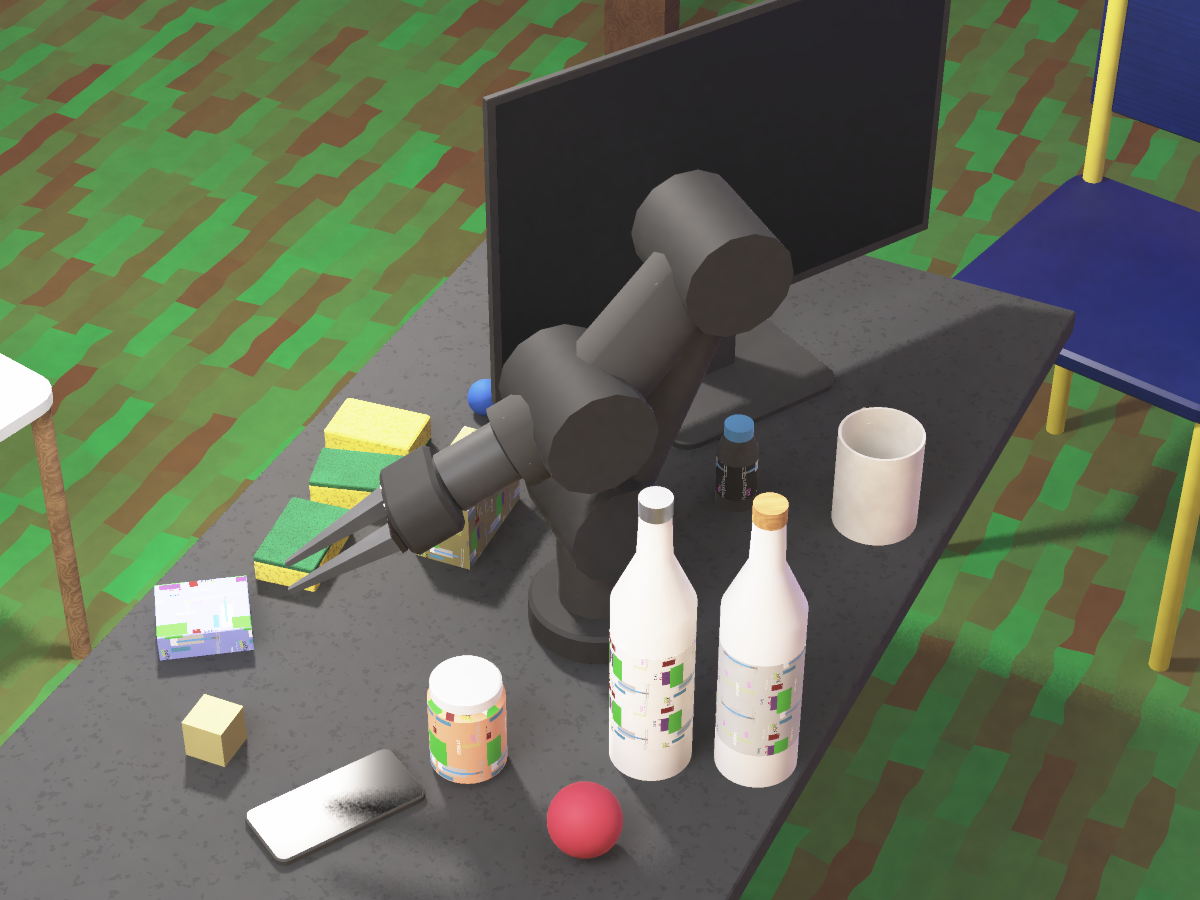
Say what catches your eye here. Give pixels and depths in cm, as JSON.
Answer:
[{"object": "block", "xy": [214, 730], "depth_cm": 222.7}, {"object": "sponge", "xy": [292, 537], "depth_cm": 245.3}]

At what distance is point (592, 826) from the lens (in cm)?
212.0

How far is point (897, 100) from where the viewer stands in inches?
103.63

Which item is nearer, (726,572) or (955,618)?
(726,572)

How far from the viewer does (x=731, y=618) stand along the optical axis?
6.973ft

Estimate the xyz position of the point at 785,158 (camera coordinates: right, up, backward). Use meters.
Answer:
(0.193, 0.304, -2.577)

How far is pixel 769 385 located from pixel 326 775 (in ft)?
2.38

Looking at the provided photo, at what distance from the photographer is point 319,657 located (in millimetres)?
2362

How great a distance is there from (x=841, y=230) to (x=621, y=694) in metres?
0.72

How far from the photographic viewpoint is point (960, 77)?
4.71 metres

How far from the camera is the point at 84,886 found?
2.13 m

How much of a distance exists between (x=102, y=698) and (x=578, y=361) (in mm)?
569

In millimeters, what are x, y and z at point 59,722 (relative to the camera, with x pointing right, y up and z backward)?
(-501, -253, -2292)

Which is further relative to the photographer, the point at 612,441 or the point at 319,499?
the point at 319,499

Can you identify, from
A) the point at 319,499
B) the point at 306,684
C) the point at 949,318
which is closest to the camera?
the point at 306,684

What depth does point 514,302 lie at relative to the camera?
2456 millimetres

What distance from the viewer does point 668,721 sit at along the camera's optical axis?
7.195ft

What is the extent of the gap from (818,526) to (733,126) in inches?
16.35
